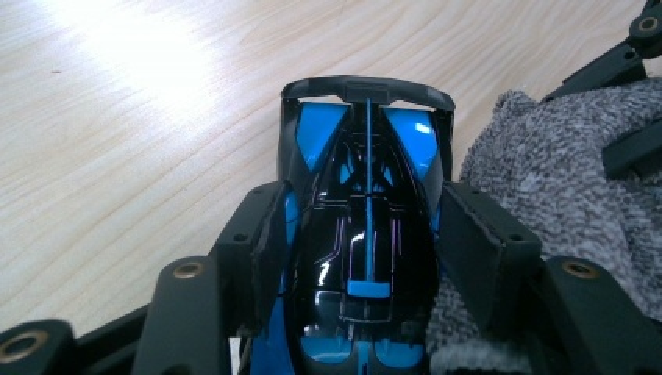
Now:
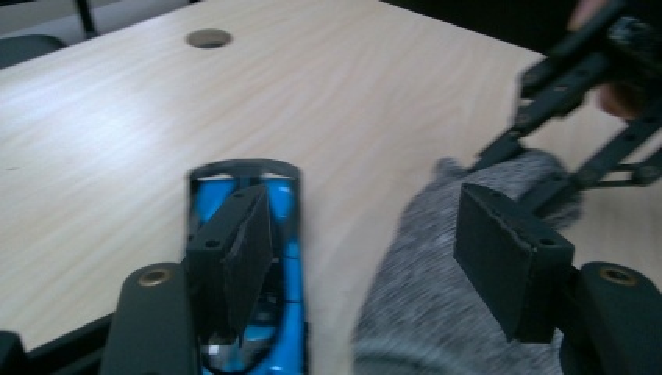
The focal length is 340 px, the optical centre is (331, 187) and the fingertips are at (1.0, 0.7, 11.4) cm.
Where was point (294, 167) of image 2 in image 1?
[440, 94]
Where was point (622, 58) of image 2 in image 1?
out of view
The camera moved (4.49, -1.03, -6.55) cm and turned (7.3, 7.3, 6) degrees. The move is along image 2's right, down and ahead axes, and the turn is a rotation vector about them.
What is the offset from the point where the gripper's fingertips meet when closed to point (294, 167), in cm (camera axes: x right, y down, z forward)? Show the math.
In image 1: (440, 94)
Lens distortion: small
Corrected for the turn = (440, 94) rotated by (-7.3, -7.3, -6) degrees = (384, 133)
Disparity in x = 384 - 294 = 90 px
Pixels from centre = 384 - 331 = 53 px
Depth = (focal length · move right - pixels from centre · move ahead) / disparity = (340 · 4.49 - 53 · (-6.55)) / 90 = (1526.6 - (-347.15)) / 90 = 1873.75 / 90 = 20.8 cm
Right of the camera = (x - centre x) · depth / focal length = (294 - 331) · 20.8 / 340 = -2.3 cm
Down from the camera = (y - centre y) · depth / focal length = (167 - 187) · 20.8 / 340 = -1.2 cm
Offset = (right, down, depth) - fingertips = (-2.3, -1.2, 20.8) - (1.0, 0.7, 11.4) = (-3.3, -1.9, 9.4) cm
Would the fingertips close on that exact spot? no
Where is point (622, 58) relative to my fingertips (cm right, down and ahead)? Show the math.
In image 1: out of view, so can't triangulate
Depth by eye ≈ 16.7 cm
Right of the camera = (x - centre x) · depth / focal length = (622 - 331) · 16.7 / 340 = 14.3 cm
Down from the camera = (y - centre y) · depth / focal length = (58 - 187) · 16.7 / 340 = -6.3 cm
Offset = (right, down, depth) - fingertips = (14.3, -6.3, 16.7) - (1.0, 0.7, 11.4) = (13.3, -7.0, 5.3) cm
Would the fingertips close on that exact spot? no
